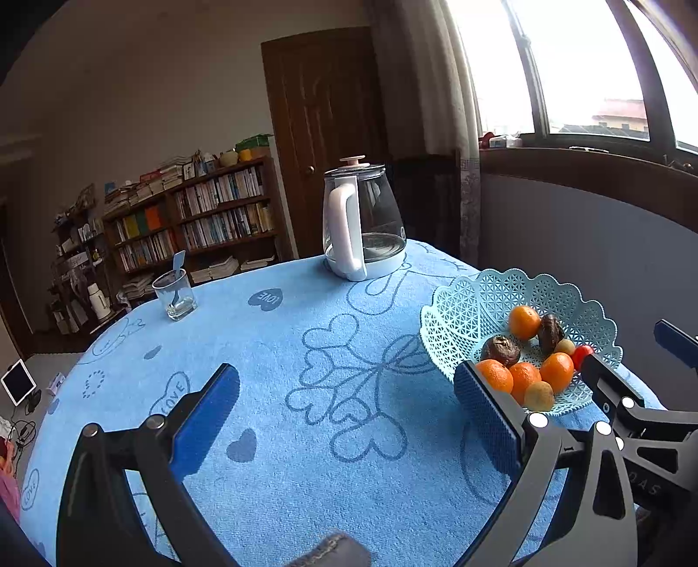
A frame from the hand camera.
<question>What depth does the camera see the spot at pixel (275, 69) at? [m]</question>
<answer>1.476m</answer>
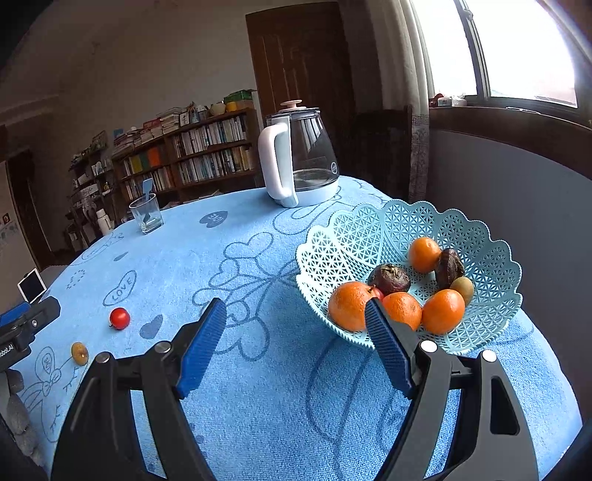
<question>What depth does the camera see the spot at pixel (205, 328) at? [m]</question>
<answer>0.087m</answer>
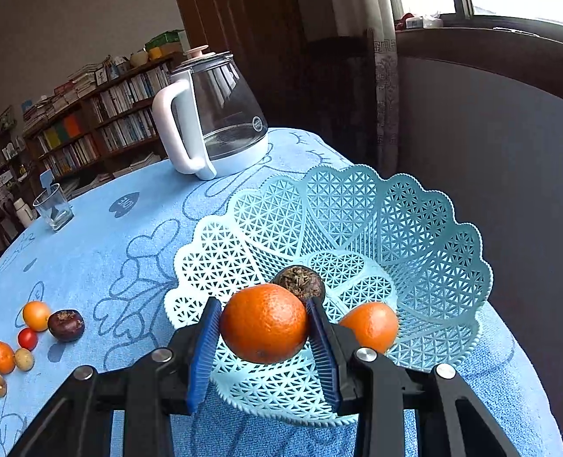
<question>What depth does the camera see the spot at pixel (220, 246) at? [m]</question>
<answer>0.225m</answer>
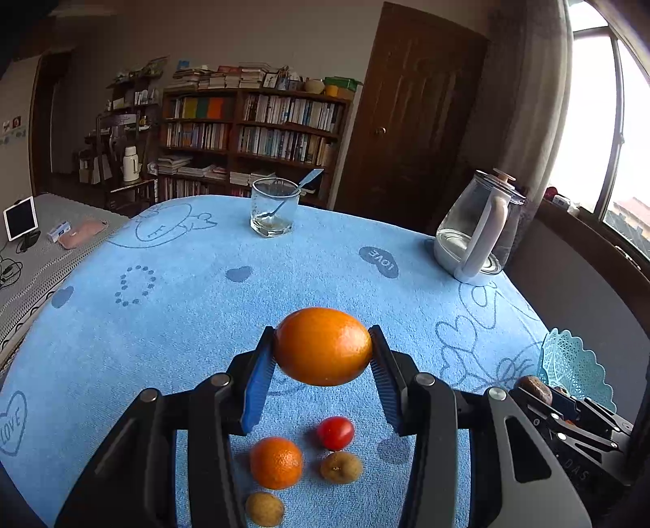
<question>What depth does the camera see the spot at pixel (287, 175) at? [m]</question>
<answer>1.884m</answer>
